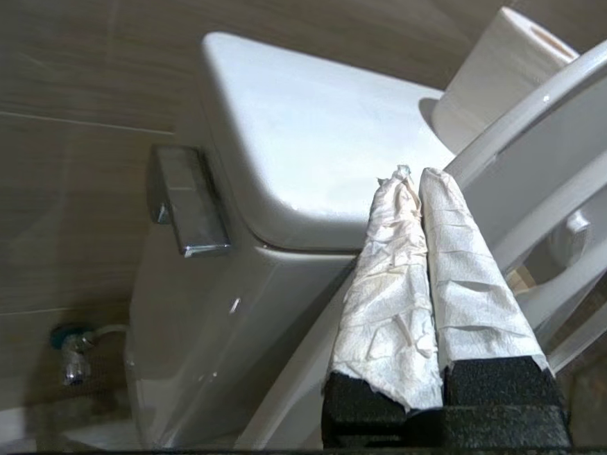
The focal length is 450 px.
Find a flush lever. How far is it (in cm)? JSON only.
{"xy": [182, 198], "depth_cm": 24.6}
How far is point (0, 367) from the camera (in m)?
0.598
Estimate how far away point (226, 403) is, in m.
0.345
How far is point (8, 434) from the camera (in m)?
0.699
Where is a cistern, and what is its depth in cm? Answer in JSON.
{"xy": [304, 136], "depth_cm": 26.9}
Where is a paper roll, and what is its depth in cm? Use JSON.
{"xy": [498, 73], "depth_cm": 31.8}
